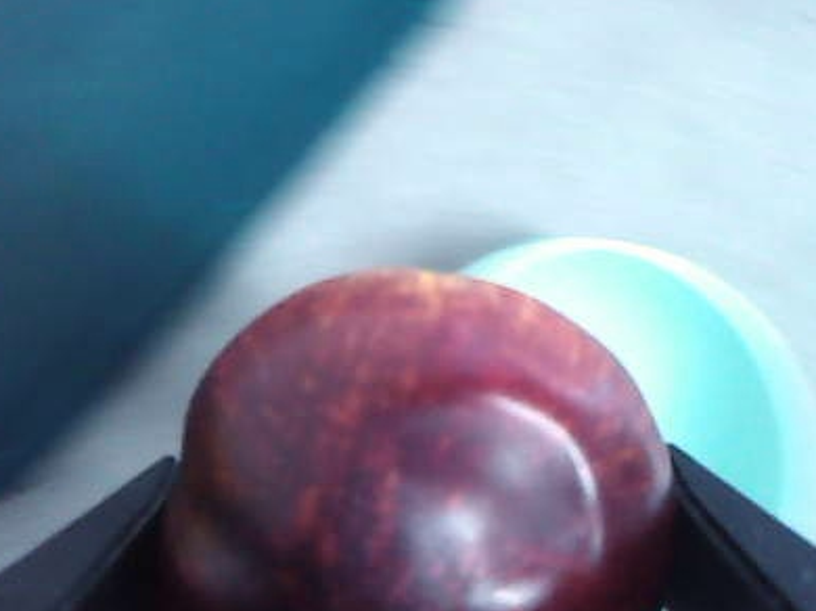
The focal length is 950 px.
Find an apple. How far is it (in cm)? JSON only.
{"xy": [421, 509], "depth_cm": 8.8}
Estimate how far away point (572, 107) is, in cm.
37.4
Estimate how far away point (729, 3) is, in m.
0.407
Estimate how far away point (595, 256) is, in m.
0.328
